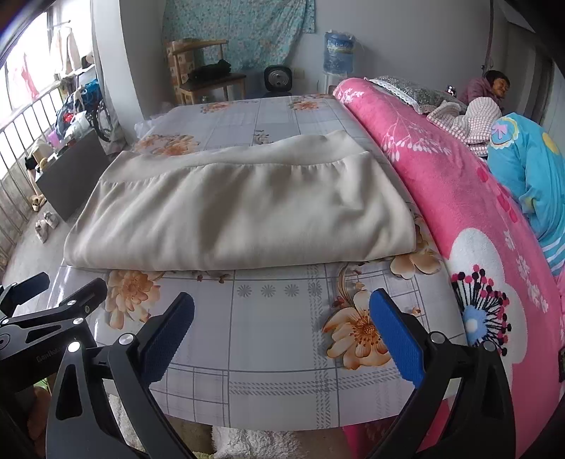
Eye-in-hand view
- which farther the spot at (385, 330) vs the spot at (305, 239): the spot at (305, 239)
- measured depth of the spot at (366, 405): 14.2 cm
- measured depth of the spot at (415, 285): 20.0 cm
- the garment at (240, 212) depth from viewpoint: 24.4 cm
